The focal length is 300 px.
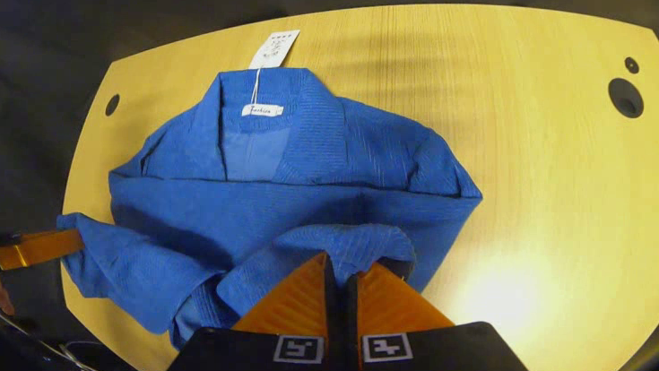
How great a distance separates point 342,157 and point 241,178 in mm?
120

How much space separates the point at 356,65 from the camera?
30.6cm

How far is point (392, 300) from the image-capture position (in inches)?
4.12

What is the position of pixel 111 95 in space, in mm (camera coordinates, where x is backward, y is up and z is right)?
(-485, 206, -503)

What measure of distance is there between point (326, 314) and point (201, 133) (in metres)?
0.320

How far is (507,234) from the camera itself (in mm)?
220

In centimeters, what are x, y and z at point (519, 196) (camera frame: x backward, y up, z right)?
(-22.3, -1.9, 17.3)

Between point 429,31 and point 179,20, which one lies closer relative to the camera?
point 429,31

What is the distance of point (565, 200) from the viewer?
0.671 ft

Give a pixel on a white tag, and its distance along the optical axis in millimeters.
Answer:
(273,50), 339 millimeters

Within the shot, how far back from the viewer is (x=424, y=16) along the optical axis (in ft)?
0.957

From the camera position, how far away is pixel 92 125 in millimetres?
486

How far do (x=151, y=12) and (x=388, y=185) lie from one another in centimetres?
48.3

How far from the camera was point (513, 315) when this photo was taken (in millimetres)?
199

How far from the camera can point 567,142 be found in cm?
21.3

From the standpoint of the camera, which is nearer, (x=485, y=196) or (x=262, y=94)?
(x=485, y=196)

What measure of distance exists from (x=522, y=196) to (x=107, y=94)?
793 mm

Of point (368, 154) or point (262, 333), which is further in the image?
point (368, 154)
